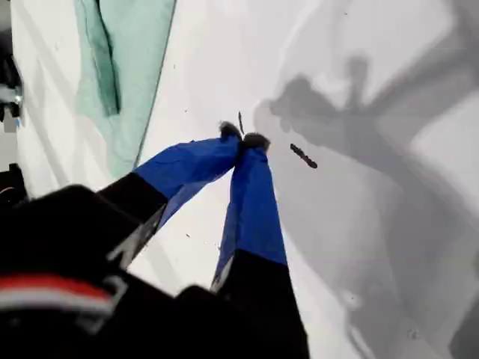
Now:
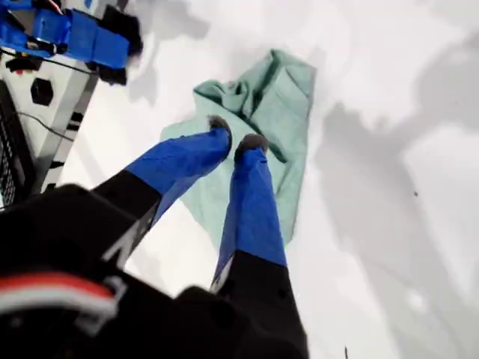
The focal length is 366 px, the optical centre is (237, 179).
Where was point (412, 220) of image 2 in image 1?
out of view
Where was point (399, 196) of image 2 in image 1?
out of view
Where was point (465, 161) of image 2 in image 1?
out of view
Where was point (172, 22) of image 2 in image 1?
out of view
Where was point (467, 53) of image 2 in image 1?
out of view
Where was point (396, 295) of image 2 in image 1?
[284, 17]
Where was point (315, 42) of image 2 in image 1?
out of view
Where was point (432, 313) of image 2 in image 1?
[336, 21]
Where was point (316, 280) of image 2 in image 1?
[194, 47]
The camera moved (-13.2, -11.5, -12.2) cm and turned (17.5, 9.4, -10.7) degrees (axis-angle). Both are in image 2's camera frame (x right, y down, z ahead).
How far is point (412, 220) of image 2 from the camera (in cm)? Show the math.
Match in image 1: out of view, so can't triangulate
Estimated depth ~ 30.3 cm
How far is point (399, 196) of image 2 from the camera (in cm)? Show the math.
Match in image 1: out of view, so can't triangulate
Estimated depth ~ 31.0 cm
